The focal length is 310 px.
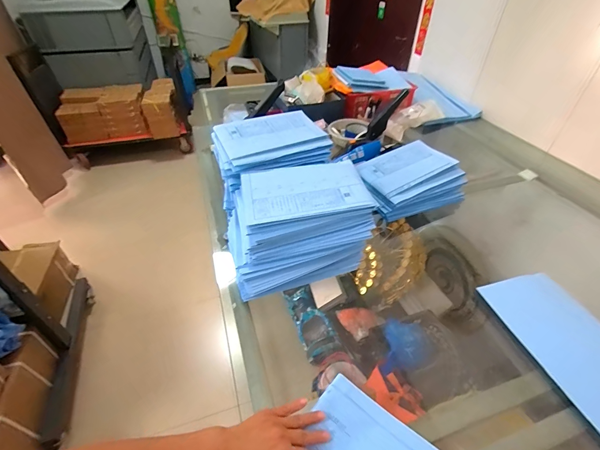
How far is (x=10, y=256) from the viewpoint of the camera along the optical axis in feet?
5.87

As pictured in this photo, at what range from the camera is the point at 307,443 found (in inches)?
19.49

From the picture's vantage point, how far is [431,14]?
5.871ft

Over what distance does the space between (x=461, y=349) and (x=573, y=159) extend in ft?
4.39

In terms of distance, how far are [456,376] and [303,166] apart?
1085mm

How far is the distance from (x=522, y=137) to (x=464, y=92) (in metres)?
0.61

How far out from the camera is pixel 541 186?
138.1cm

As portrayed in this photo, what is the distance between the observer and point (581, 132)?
121.2 cm

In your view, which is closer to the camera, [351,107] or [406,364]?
[406,364]

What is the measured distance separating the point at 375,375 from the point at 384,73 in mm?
1353

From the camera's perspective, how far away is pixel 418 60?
1.97 metres

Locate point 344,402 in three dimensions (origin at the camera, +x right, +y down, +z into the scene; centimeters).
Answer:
(8.1, 31.9, 56.4)

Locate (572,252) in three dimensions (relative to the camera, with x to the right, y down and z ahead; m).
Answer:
(1.145, 0.114, 1.314)

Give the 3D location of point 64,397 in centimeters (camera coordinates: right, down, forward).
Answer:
(-99.2, 72.8, 131.8)

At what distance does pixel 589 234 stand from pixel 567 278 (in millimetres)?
198

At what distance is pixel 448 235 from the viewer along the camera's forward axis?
6.680 feet

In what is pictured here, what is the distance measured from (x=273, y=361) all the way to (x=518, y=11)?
184.8 centimetres

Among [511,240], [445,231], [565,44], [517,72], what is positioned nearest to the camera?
[565,44]

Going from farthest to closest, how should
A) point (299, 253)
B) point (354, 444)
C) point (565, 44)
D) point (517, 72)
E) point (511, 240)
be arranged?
point (511, 240) > point (517, 72) > point (565, 44) > point (299, 253) > point (354, 444)

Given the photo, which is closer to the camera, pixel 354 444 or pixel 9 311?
pixel 354 444

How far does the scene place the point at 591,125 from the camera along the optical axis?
118.1cm

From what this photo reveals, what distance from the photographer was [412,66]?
6.594 ft

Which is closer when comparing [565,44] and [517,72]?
[565,44]
